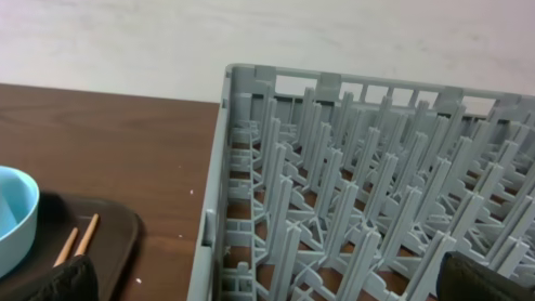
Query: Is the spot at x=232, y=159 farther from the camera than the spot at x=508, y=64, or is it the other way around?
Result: The spot at x=508, y=64.
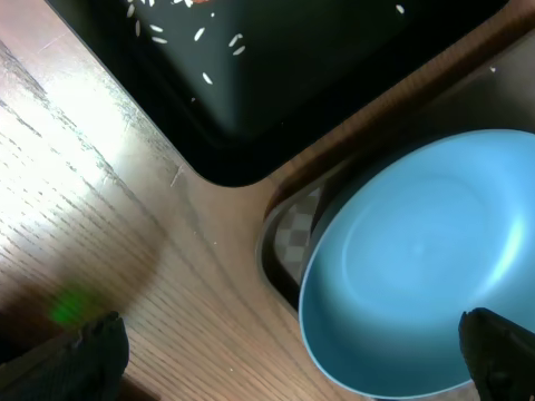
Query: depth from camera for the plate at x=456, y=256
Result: 26.9 cm.
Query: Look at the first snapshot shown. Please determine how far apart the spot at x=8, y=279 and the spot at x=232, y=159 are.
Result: 24.5 cm.
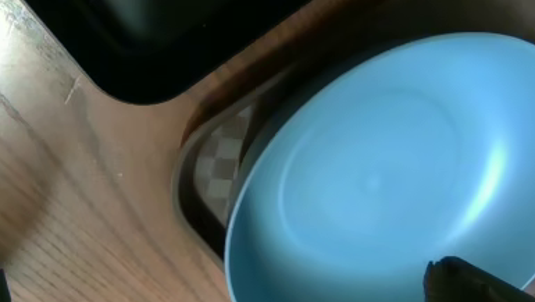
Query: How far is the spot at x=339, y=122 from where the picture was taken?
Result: 25.0 cm.
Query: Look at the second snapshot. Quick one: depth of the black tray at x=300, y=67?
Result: 20.1 cm.
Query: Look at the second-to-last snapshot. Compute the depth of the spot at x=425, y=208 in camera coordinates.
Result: 24.9 cm.
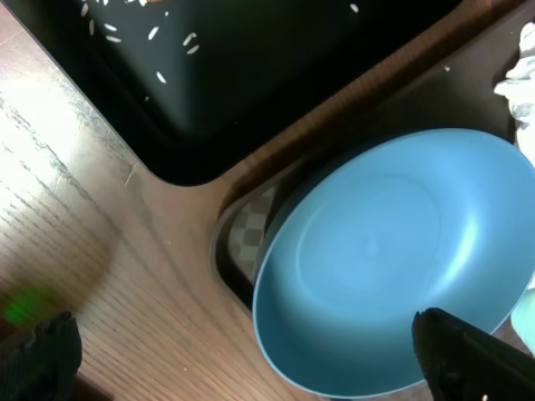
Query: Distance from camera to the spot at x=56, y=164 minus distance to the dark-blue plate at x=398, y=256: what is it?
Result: -8.7 cm.
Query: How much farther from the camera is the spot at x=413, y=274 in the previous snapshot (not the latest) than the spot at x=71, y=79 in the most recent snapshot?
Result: 16.5 cm.
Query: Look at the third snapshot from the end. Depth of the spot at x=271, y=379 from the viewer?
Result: 30.3 cm.
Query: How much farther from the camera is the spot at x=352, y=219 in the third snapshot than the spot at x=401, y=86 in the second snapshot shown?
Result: 7.0 cm.
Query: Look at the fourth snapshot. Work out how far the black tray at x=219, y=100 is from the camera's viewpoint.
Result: 20.3 cm.
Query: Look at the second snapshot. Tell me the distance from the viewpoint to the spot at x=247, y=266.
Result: 25.3 cm.
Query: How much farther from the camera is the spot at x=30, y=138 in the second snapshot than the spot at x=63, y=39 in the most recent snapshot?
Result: 3.5 cm.
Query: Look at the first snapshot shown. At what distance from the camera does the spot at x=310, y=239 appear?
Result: 32.6 cm.
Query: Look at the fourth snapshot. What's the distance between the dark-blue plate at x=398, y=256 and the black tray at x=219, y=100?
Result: 18.0 cm.
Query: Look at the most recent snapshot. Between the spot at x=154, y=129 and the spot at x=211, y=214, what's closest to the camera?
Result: The spot at x=154, y=129.
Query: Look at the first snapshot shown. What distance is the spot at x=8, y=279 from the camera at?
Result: 26.1 cm.
